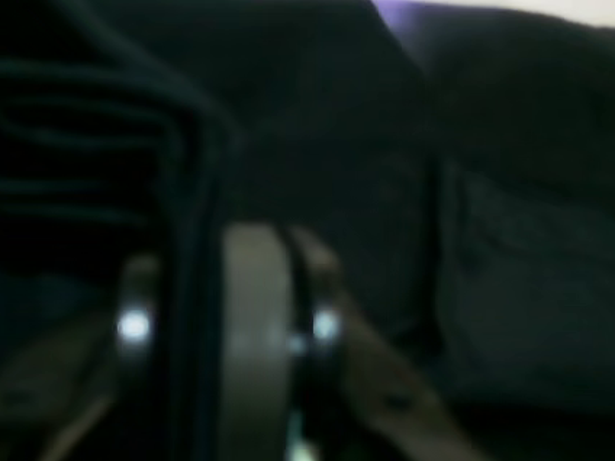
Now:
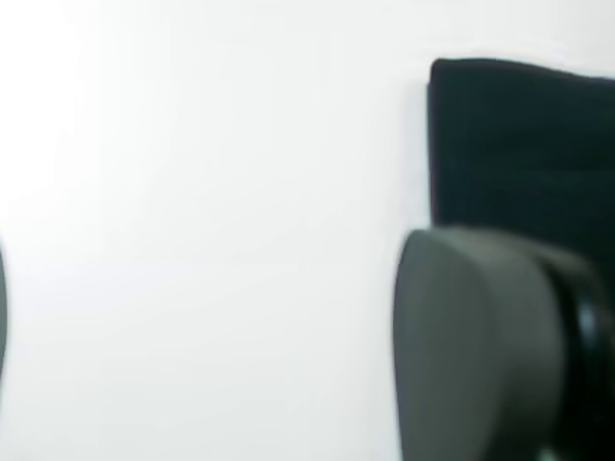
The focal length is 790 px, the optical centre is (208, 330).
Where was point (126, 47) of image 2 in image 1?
out of view
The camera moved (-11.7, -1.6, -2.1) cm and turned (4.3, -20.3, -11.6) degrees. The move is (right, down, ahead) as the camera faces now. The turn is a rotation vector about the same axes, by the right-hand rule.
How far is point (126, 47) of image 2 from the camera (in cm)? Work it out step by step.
In image 1: out of view, so can't triangulate
Depth by eye: about 18.7 cm
